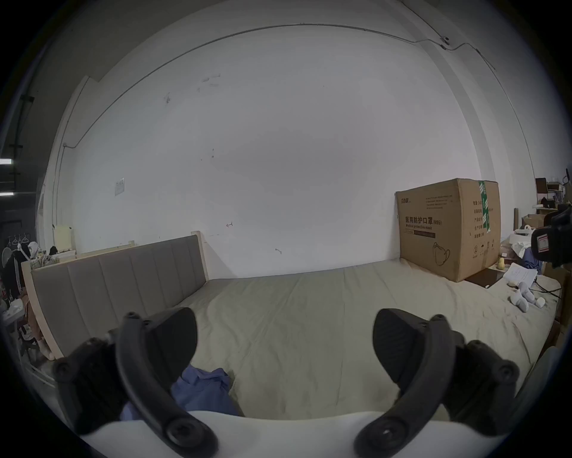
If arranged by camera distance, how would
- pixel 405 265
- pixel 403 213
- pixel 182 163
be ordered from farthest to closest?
pixel 182 163, pixel 403 213, pixel 405 265

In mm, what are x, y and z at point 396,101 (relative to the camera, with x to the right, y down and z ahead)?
(972, -1137, 1004)

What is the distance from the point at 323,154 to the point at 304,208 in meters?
0.421

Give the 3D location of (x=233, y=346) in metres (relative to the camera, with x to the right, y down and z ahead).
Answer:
(-0.170, 0.376, 0.447)

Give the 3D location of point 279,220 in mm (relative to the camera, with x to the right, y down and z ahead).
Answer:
(-47, -62, 1171)

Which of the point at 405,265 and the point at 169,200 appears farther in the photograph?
the point at 169,200

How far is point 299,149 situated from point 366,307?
3.469ft

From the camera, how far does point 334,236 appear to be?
1153 millimetres

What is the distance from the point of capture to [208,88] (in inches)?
44.10

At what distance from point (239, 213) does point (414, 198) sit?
120.6cm

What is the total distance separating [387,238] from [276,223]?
83.5 centimetres

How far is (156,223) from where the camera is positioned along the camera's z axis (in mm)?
1242

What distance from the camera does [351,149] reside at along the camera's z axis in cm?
109.5

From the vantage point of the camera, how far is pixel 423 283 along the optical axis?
62.4 cm

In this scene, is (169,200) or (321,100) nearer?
(321,100)

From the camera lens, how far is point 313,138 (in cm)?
110.8

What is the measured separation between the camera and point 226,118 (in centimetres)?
113.5

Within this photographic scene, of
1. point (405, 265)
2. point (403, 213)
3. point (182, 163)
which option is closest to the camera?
point (405, 265)

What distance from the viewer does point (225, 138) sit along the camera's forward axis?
114.9 cm

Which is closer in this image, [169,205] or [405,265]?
[405,265]

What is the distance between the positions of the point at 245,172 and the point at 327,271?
35.35 inches

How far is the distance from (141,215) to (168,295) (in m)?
1.040

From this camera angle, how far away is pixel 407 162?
1059 mm
